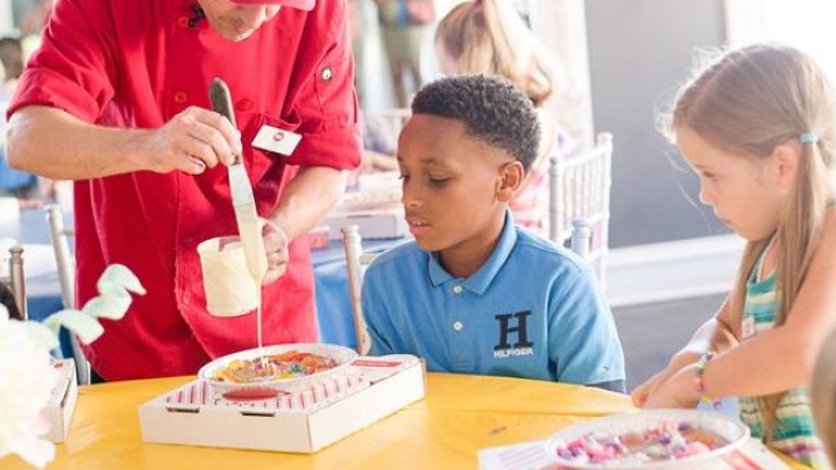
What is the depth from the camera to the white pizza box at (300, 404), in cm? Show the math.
Opposite edges: (140, 431), (426, 390)
Physical span across the line of sight ≈ 33.4 cm
Span in pixels = √((426 - 140)² + (431 - 390)²) = 289 px
Focal length ≈ 1320 px
Depth = focal length × physical span / span in pixels = 1320 × 33.4 / 289 = 152.6 cm
